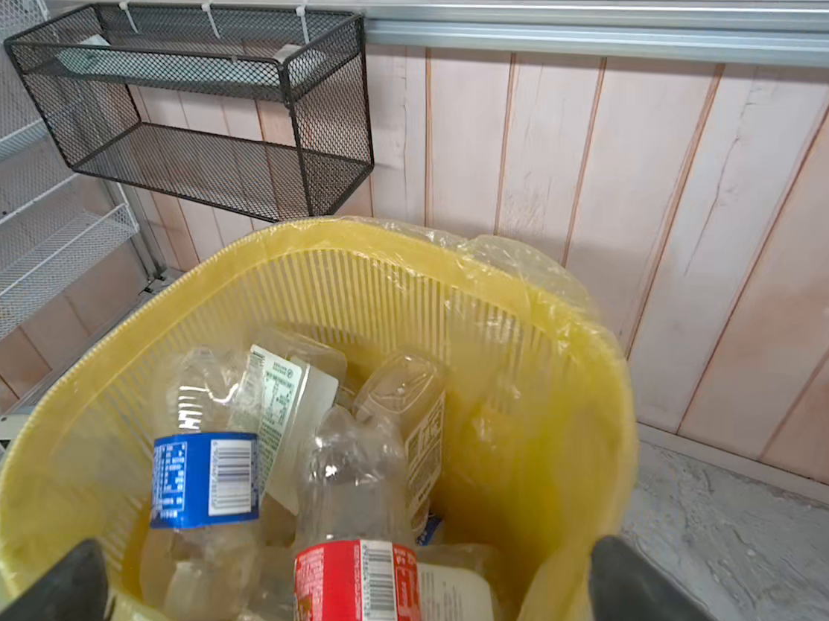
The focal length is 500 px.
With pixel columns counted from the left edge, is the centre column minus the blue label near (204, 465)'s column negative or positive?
positive
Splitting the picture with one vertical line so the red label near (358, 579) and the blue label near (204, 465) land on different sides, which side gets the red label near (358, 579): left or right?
right
